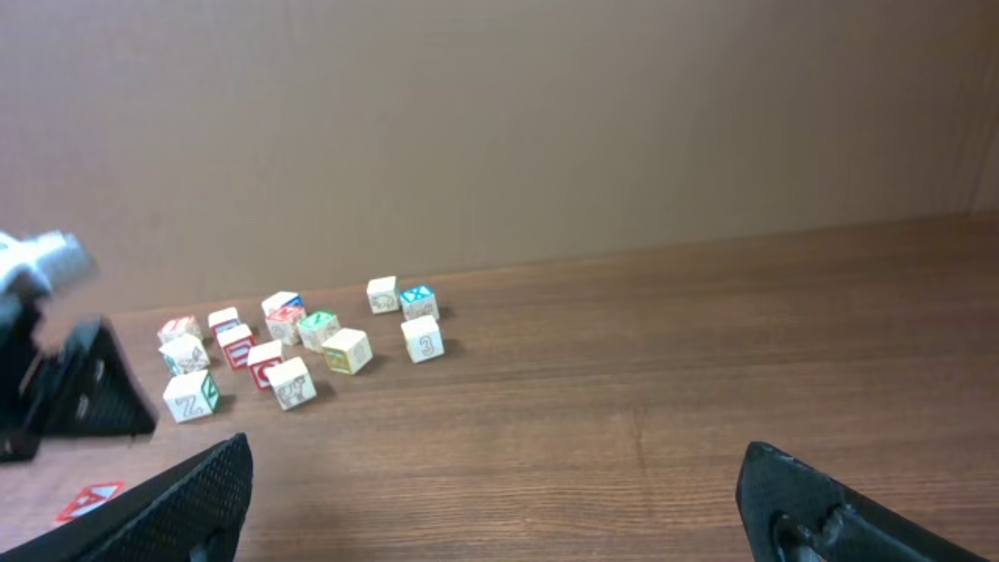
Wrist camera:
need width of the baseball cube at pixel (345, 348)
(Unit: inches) 1.7 inches.
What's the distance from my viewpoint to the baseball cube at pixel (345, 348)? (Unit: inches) 18.1 inches.
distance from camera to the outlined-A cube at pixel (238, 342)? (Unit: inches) 19.7 inches.
